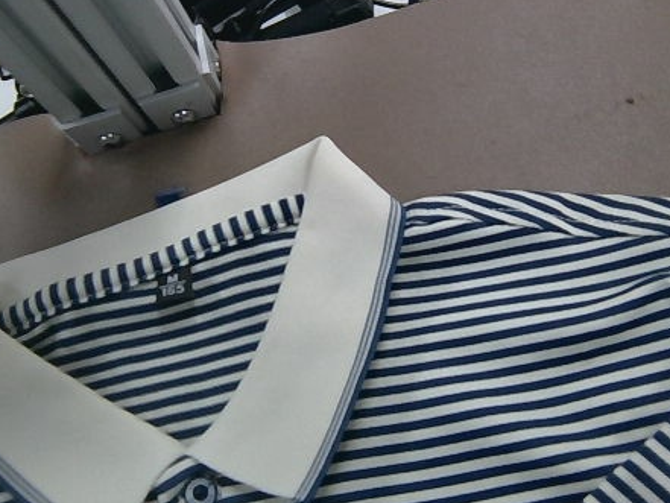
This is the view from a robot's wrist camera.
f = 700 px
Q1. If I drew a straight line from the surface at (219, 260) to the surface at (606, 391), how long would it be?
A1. I'd say 142 mm.

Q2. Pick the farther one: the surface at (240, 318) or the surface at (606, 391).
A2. That's the surface at (240, 318).

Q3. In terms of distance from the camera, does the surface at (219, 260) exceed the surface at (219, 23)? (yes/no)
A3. no

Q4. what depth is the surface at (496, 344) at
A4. Close to 238 mm.

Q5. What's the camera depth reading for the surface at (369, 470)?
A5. I'd estimate 232 mm.

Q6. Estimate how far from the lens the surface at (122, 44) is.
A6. 251 mm from the camera.

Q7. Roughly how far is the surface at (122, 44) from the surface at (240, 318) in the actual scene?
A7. Estimated: 108 mm.

